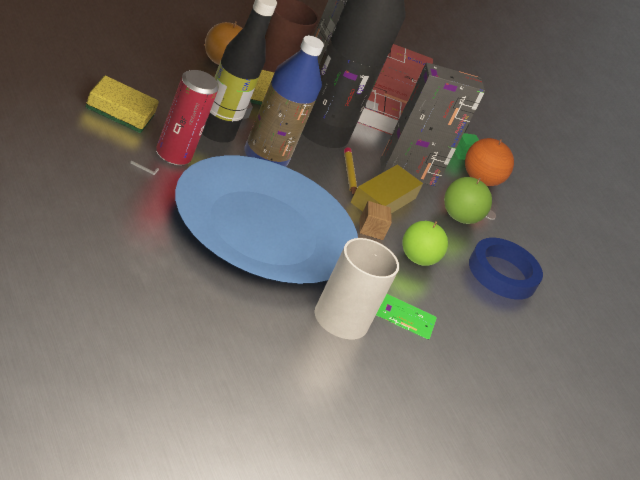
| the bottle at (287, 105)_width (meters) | 0.07 |
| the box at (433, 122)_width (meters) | 0.10 |
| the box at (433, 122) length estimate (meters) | 0.18 |
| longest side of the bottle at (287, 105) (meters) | 0.20 |
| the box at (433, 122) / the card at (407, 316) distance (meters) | 0.35 |
